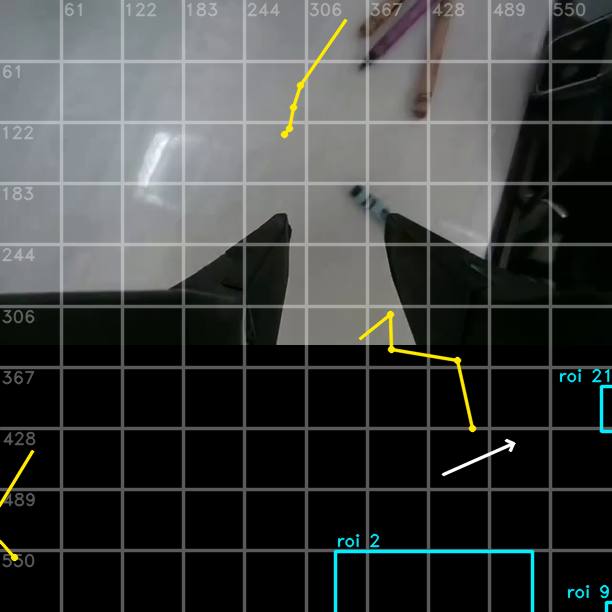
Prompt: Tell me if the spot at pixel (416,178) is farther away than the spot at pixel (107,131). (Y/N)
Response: Y.

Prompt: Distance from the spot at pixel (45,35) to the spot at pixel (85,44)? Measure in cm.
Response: Roughly 1.8 cm.

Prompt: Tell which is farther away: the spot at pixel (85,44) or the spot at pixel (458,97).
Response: The spot at pixel (458,97).

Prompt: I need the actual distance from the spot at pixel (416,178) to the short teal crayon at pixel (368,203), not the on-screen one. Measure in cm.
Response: Roughly 3.7 cm.

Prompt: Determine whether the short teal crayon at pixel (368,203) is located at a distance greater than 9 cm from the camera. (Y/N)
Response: Y.

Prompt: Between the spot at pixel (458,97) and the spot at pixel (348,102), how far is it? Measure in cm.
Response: Roughly 8.1 cm.

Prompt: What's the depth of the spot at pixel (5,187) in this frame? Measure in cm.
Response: Roughly 14.8 cm.

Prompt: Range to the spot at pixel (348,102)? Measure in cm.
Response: Roughly 19.2 cm.

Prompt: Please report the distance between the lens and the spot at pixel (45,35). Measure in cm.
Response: Roughly 15.8 cm.

